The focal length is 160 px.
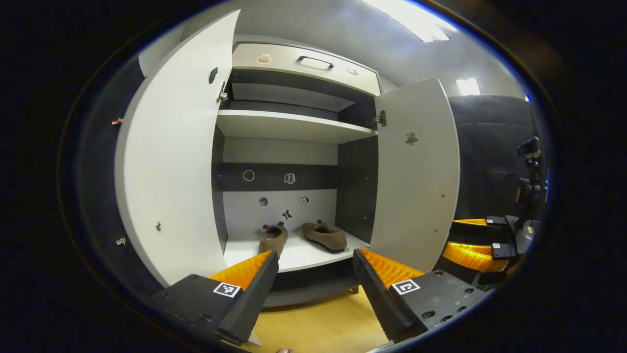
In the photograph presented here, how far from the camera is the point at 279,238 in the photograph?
469 millimetres

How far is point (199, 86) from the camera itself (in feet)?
0.435

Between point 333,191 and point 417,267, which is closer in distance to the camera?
point 417,267

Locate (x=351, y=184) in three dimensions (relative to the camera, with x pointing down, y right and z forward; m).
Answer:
(0.022, 0.157, 0.626)

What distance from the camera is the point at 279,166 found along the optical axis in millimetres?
626

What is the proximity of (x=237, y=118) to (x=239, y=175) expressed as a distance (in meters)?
0.289

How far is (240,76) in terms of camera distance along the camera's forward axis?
33.6 cm

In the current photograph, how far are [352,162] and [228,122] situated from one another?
1.593 ft

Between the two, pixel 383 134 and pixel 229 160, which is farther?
pixel 229 160

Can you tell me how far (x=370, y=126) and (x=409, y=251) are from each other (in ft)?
1.572

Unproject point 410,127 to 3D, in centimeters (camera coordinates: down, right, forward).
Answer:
(-16.1, 26.5, 34.6)

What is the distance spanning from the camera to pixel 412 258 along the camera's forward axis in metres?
0.309

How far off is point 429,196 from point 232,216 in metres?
0.669

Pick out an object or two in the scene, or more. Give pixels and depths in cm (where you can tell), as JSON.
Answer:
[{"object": "shoe cabinet", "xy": [289, 127], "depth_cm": 45.7}, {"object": "wooden floor", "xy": [323, 325]}]

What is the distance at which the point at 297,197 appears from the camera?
660 millimetres

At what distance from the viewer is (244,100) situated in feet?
1.757

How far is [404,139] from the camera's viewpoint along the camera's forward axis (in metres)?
0.369

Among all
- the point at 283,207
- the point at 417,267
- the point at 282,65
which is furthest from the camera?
the point at 283,207
